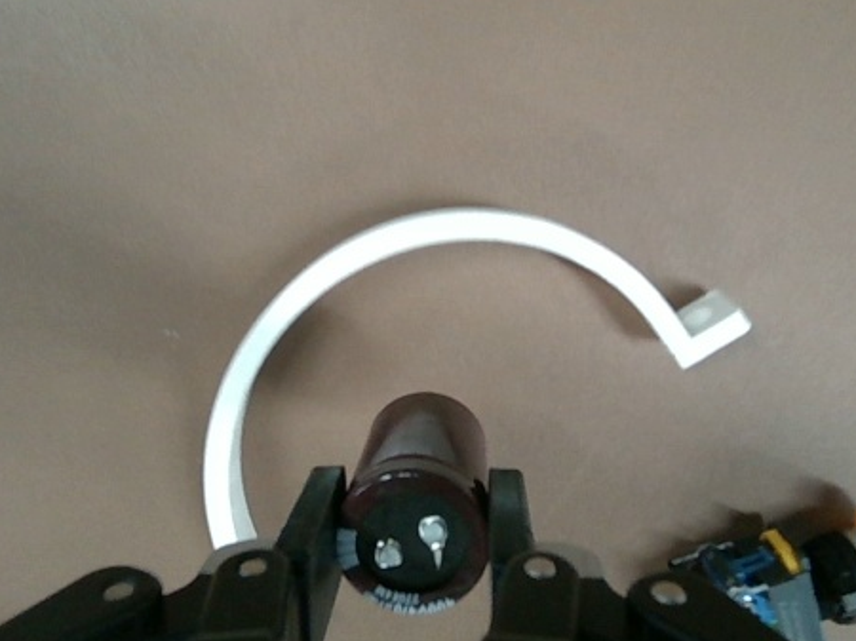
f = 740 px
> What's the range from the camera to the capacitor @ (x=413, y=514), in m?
0.140 m
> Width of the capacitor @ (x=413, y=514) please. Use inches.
1.1 in
